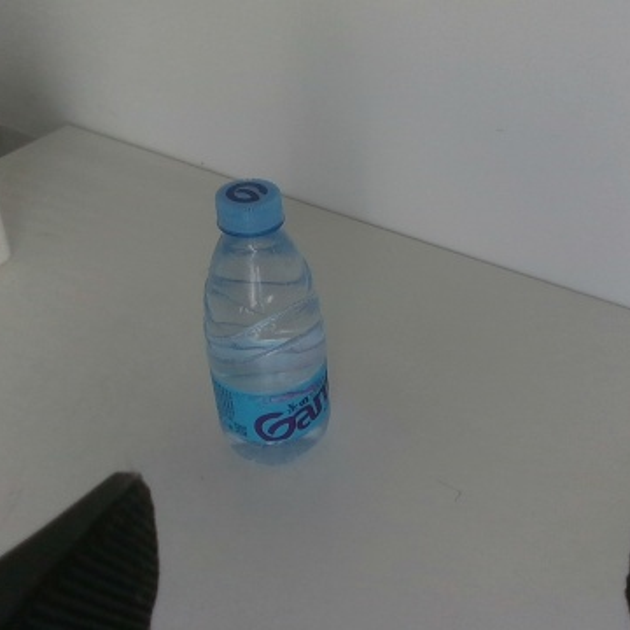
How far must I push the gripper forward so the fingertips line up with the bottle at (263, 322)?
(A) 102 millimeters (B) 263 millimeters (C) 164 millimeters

B

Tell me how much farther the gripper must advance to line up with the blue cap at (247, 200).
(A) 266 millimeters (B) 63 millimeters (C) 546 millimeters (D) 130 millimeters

A

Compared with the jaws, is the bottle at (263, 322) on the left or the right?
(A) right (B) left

B

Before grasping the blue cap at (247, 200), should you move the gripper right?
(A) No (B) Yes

A

